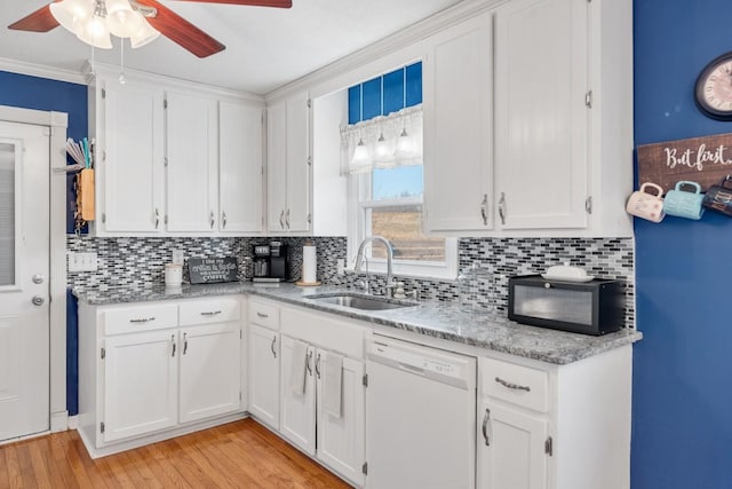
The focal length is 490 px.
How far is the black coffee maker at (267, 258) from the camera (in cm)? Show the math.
Edges: (278, 240), (278, 281)
Physical size ≈ 32.1 cm
Size in pixels = 281 - 240 = 41 px
Distance from the camera = focal length × physical size / size in pixels = 490 × 32.1 / 41 = 383.6 cm
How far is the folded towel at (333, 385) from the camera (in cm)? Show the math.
Edges: (333, 353), (331, 416)
Physical size ≈ 32.5 cm
Size in pixels = √((333 - 331)² + (416 - 353)²) = 63 px
Distance from the camera = focal length × physical size / size in pixels = 490 × 32.5 / 63 = 252.8 cm
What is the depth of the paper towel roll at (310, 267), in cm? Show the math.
Edges: (309, 245), (309, 285)
Physical size ≈ 29.8 cm
Size in pixels = 285 - 245 = 40 px
Distance from the camera = focal length × physical size / size in pixels = 490 × 29.8 / 40 = 365.1 cm
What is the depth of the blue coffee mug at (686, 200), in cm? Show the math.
Edges: (663, 199), (703, 199)
Physical size ≈ 14.5 cm
Size in pixels = 703 - 663 = 40 px
Distance from the camera = focal length × physical size / size in pixels = 490 × 14.5 / 40 = 177.6 cm
